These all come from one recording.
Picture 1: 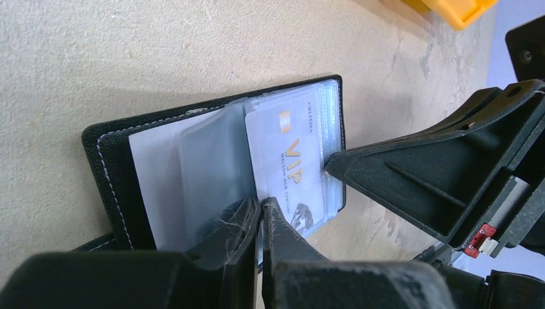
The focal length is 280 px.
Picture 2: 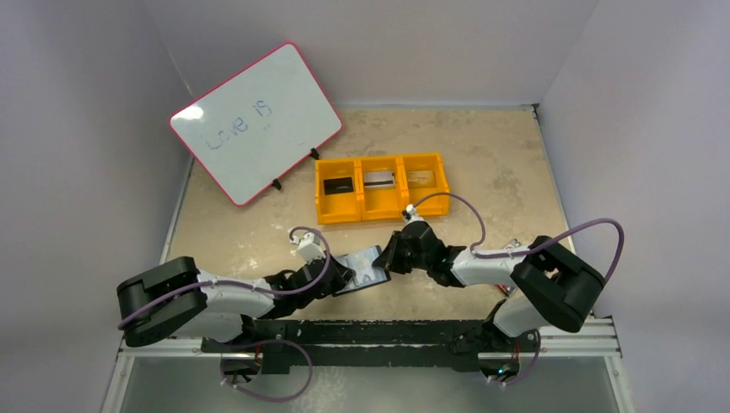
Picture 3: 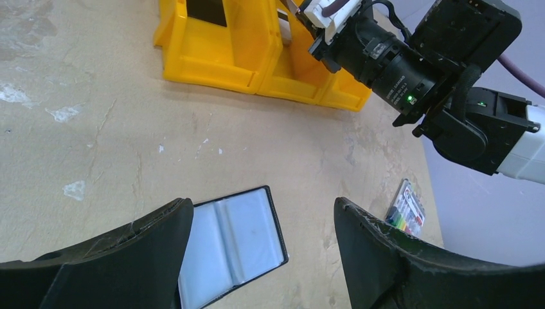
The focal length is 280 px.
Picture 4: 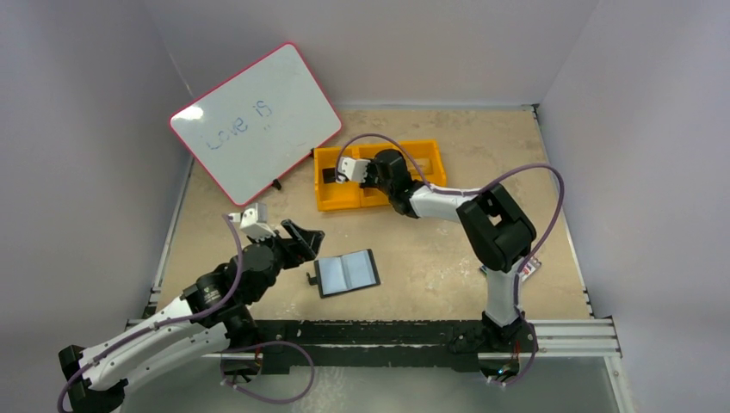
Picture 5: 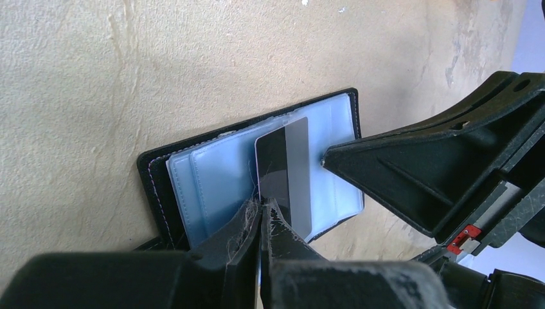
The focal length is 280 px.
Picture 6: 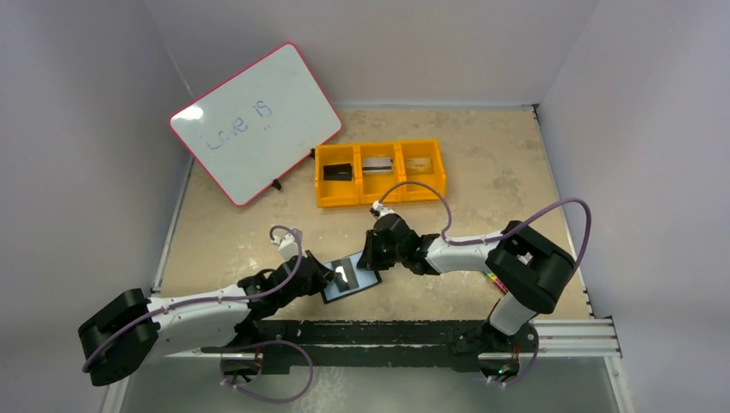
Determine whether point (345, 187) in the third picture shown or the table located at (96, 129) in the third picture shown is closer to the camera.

The table located at (96, 129) in the third picture shown

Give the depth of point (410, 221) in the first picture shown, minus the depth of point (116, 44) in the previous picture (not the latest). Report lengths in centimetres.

6.0 cm

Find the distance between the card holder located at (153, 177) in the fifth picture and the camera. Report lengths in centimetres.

11.8 cm

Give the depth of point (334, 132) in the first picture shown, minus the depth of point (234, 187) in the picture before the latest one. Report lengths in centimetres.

4.4 cm

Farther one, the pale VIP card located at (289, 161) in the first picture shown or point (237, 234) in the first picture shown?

The pale VIP card located at (289, 161) in the first picture shown

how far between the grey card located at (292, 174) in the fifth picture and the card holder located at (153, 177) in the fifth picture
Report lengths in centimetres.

8.0 cm

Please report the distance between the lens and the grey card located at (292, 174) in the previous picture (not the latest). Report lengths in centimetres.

16.8 cm

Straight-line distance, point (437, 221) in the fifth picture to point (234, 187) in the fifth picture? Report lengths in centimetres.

12.0 cm

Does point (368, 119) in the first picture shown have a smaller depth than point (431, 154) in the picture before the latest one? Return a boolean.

False

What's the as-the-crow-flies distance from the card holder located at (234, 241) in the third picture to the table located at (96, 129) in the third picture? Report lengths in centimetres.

18.0 cm

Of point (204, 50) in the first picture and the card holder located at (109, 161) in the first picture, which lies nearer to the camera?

The card holder located at (109, 161) in the first picture

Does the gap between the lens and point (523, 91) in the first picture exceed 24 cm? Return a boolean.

False

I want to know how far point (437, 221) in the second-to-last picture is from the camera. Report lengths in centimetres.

16.1 cm

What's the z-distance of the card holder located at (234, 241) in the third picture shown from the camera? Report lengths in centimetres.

31.1 cm

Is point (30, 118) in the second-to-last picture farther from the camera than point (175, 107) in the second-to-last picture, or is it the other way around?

Point (175, 107) in the second-to-last picture

